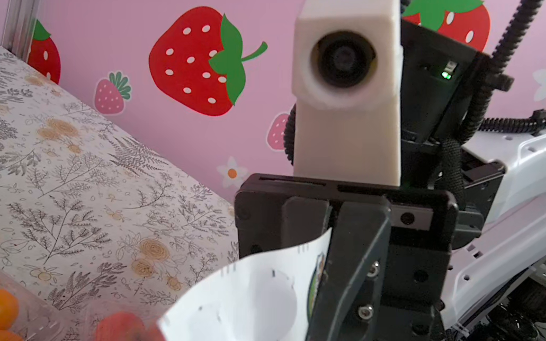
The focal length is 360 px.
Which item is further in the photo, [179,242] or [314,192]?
[179,242]

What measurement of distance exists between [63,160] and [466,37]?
1.983 ft

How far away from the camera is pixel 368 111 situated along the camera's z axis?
143 millimetres

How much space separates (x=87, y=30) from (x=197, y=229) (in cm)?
44.6

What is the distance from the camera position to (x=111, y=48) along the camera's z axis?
71.0 centimetres

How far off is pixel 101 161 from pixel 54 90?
211 millimetres

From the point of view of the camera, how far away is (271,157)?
68.4 cm

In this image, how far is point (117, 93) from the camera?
28.51 inches

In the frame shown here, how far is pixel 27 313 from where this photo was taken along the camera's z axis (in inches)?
10.20

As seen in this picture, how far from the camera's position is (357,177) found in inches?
6.35

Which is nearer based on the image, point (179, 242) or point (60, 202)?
point (60, 202)

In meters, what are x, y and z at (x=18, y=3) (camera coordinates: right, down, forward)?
(-0.470, -0.283, 0.701)

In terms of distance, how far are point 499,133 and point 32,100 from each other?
64.4 cm

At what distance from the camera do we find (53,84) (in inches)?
26.74

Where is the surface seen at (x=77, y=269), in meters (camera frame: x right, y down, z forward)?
(-0.200, 0.095, 0.347)

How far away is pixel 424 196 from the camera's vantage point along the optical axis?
153 mm

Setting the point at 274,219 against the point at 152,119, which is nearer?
the point at 274,219

